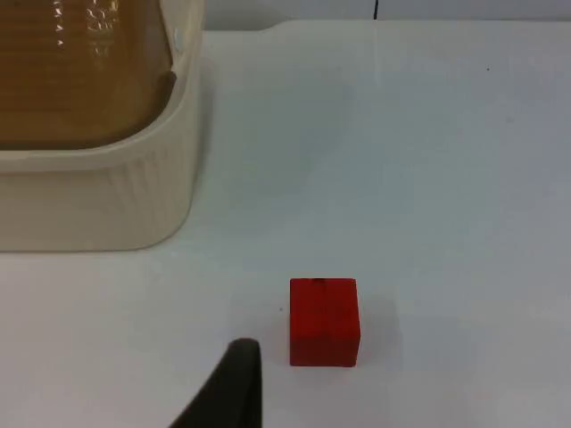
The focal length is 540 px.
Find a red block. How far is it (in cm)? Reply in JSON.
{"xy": [325, 322], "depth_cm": 37.8}
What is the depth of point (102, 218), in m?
0.448
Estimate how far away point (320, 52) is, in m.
0.691
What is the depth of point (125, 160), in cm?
38.7
